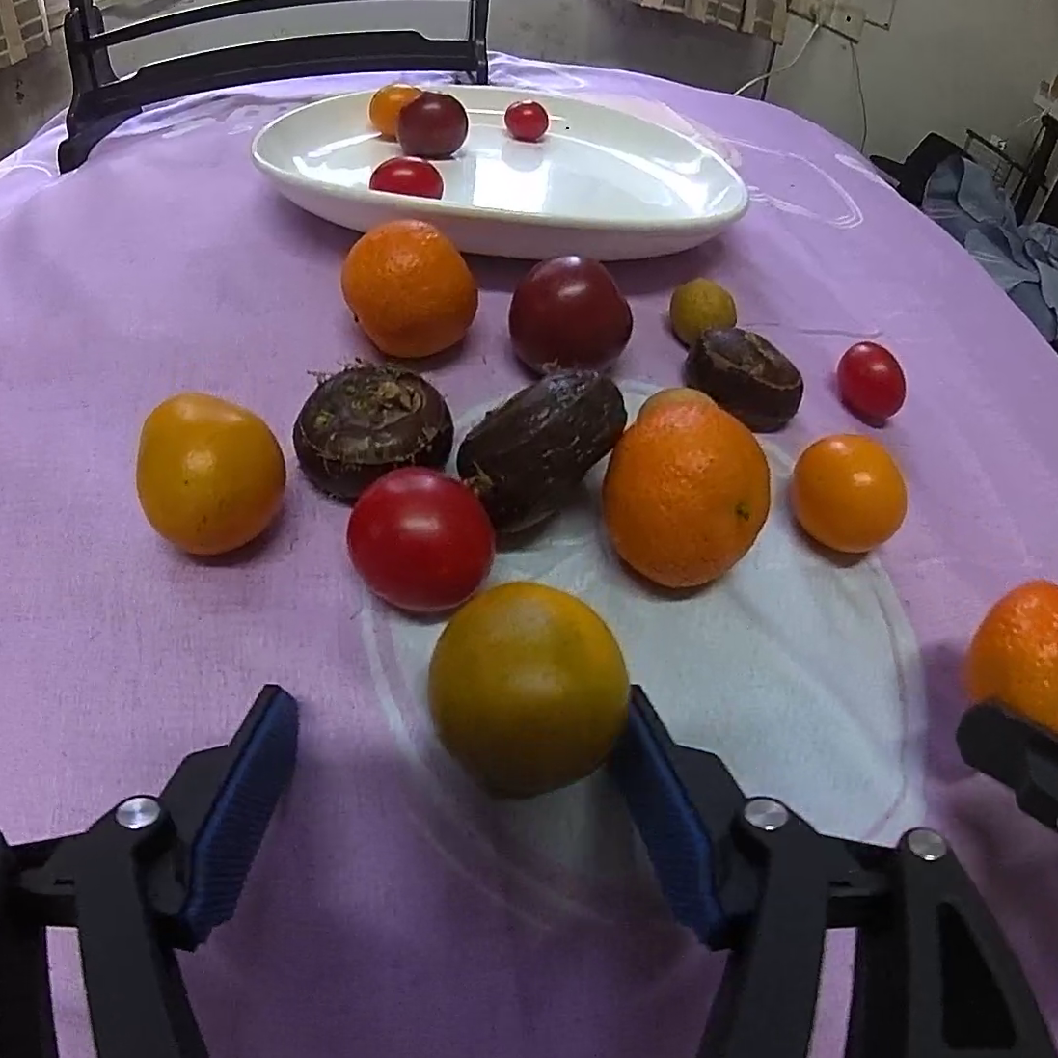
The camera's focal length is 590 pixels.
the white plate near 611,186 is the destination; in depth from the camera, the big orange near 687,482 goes farther
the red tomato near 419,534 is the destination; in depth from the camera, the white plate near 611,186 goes closer
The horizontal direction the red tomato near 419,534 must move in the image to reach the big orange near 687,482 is right.
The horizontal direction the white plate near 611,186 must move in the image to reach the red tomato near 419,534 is left.
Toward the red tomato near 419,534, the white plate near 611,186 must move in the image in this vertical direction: down.
